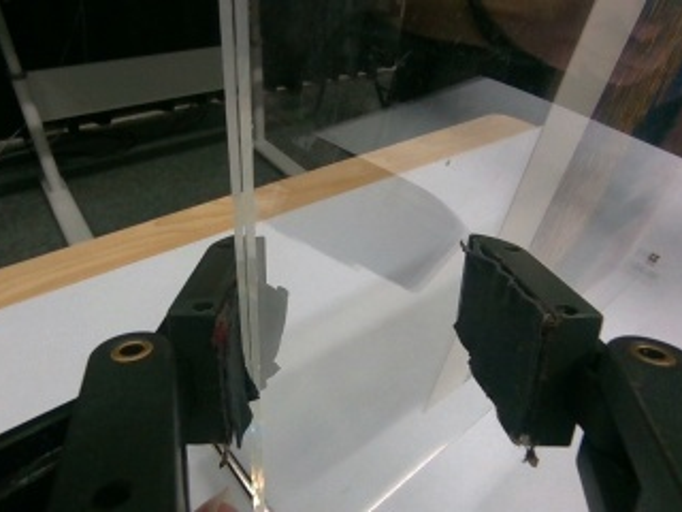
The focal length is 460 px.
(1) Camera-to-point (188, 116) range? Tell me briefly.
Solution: Estimated at 2.08 meters.
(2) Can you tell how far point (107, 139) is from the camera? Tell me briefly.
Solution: That's 1.80 meters.
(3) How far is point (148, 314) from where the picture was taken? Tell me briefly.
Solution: Point (148, 314) sits about 0.28 meters away.
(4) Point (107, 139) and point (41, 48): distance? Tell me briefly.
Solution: About 0.38 meters apart.
